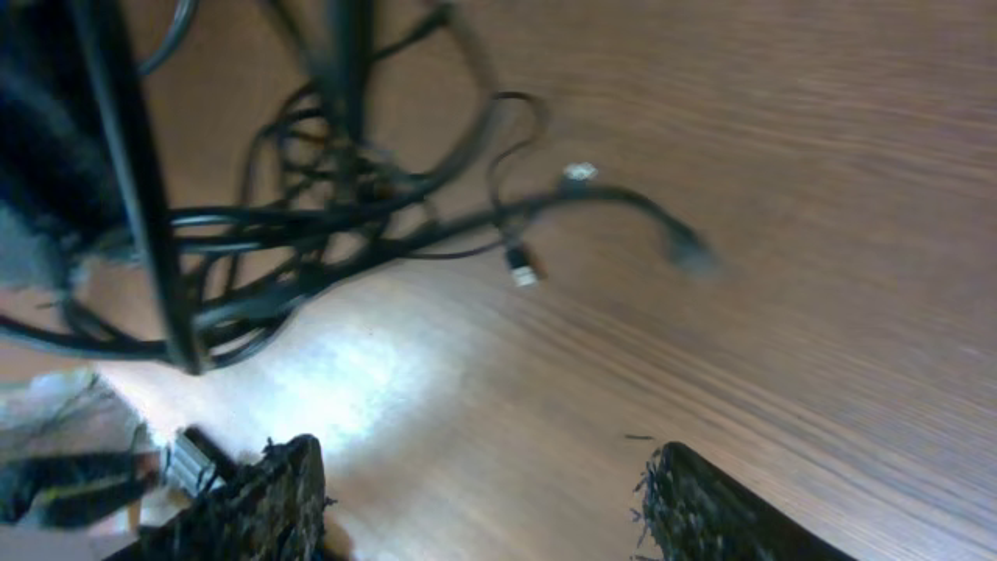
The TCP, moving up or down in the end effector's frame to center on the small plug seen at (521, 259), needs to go 7.9 cm down.
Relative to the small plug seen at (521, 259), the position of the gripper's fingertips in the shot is lower.
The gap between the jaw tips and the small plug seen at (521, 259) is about 30.7 cm.
